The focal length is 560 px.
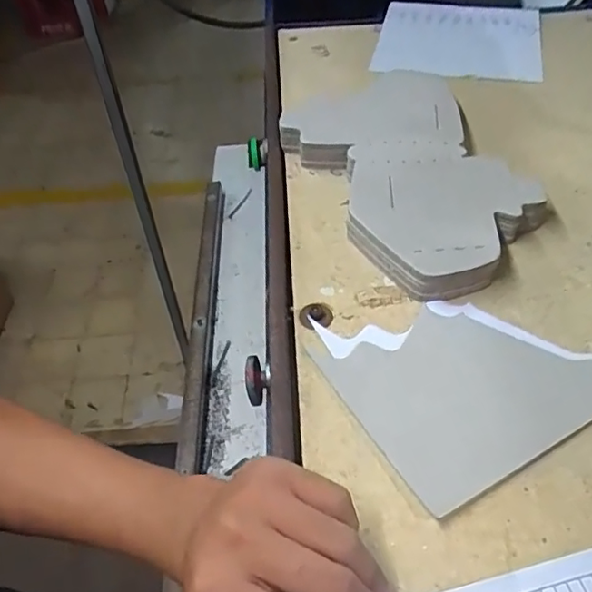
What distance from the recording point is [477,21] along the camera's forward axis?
707mm

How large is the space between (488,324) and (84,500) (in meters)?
0.272

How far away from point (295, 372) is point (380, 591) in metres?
0.139

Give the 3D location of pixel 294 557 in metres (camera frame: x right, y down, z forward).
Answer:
(-0.001, 0.108, 0.230)

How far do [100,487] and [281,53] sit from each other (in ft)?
1.857

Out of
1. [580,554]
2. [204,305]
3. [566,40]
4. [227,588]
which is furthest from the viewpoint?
[204,305]

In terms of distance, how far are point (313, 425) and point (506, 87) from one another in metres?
0.455

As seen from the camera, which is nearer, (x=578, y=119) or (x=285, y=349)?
(x=285, y=349)

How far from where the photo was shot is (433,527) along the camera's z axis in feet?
0.940

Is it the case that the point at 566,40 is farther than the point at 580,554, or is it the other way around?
the point at 566,40

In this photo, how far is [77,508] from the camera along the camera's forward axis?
0.315 m

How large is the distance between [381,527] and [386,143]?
0.320 meters

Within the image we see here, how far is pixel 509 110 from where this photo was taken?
22.31 inches

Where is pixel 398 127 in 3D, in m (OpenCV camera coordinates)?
(0.091, -0.151, 0.499)

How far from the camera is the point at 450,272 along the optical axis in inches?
14.79

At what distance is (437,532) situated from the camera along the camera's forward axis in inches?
11.21

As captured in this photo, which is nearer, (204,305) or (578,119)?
(578,119)

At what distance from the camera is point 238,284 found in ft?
2.959

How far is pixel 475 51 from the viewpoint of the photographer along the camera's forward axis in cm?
67.0

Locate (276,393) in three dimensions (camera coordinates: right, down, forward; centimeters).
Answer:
(-1.2, 5.9, 33.8)

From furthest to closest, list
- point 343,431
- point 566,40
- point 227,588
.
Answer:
point 566,40
point 343,431
point 227,588

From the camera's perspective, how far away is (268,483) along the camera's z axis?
0.253 meters

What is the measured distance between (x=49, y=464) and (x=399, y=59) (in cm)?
56.1
